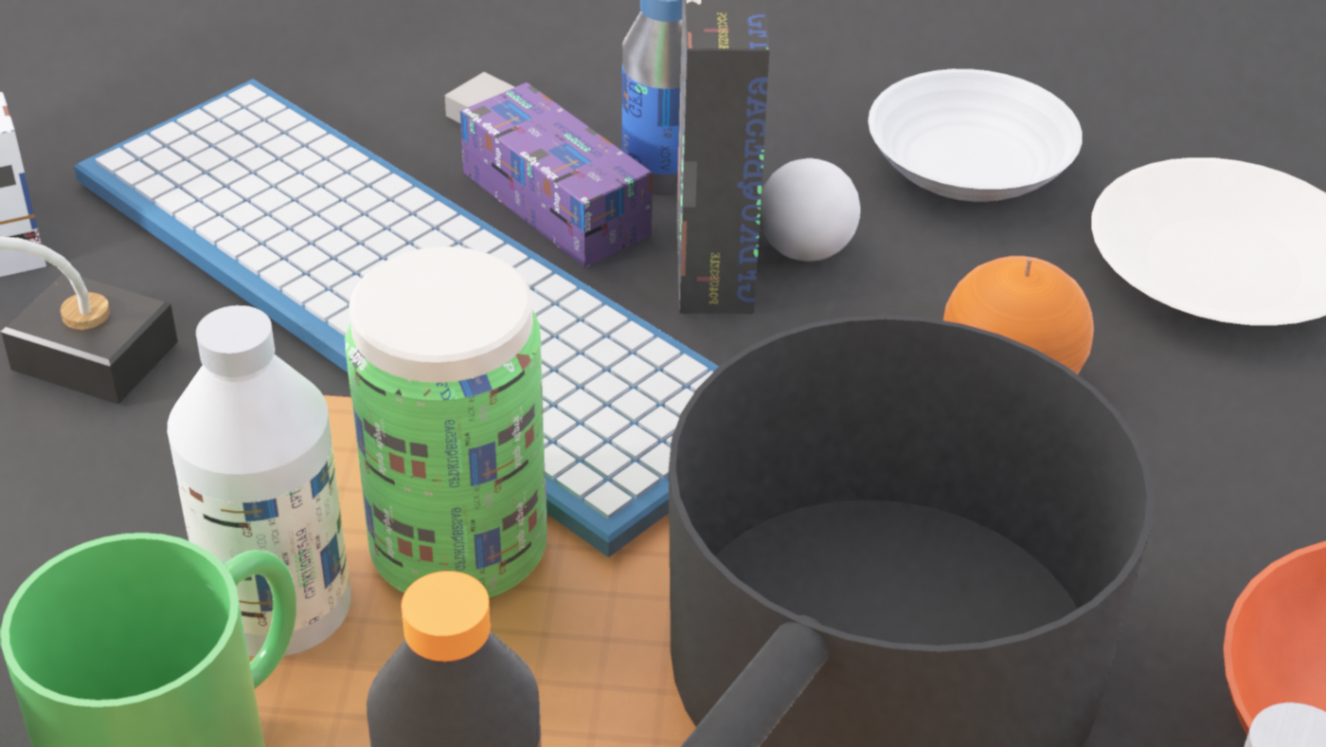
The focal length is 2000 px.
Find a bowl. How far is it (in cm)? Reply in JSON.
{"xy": [975, 134], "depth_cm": 121.7}
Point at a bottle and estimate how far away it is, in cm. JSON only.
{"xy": [261, 474], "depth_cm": 82.4}
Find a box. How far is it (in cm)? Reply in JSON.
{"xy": [721, 153], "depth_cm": 101.9}
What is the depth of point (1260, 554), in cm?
95.8
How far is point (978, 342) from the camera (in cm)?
89.9
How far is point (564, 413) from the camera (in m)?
1.00
